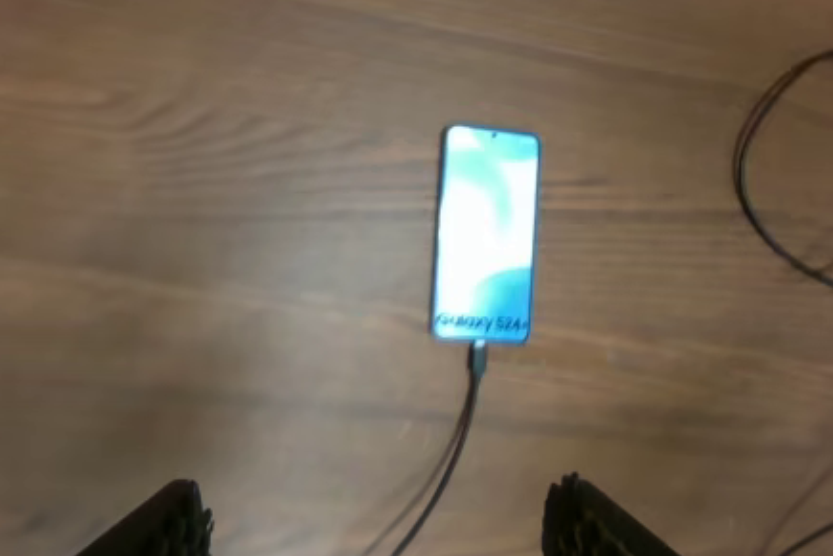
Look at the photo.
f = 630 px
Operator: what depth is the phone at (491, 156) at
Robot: about 459 mm
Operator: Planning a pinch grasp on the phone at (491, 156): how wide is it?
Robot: about 75 mm
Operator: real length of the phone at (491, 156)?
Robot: about 155 mm
